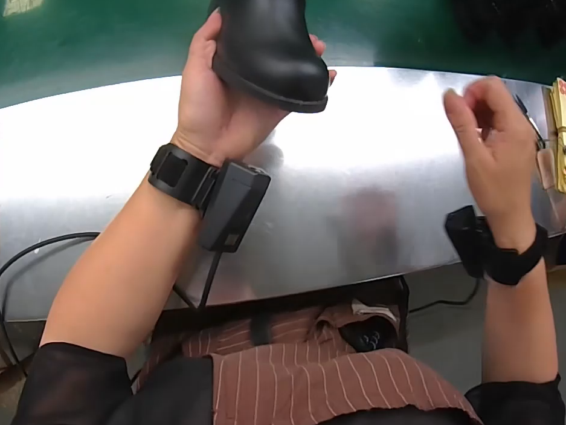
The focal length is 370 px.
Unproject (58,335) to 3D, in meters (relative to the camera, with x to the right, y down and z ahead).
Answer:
(-0.189, 0.105, 0.261)

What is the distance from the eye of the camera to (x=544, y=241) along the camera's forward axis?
26.1cm

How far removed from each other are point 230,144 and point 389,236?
0.274 meters

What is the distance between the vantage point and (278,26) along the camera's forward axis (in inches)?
9.65

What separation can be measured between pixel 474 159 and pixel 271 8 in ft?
0.622

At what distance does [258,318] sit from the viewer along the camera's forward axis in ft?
1.331

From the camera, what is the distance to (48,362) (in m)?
0.235

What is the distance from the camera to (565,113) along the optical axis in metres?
0.459

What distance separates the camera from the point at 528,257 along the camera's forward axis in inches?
10.31

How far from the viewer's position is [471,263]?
32.1cm

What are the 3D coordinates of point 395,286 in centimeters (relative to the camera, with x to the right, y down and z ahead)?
(18.1, 11.6, 56.3)

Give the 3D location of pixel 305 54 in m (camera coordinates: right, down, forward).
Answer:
(0.018, -0.110, 0.243)

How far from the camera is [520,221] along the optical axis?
0.249 m

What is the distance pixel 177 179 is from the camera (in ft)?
0.878
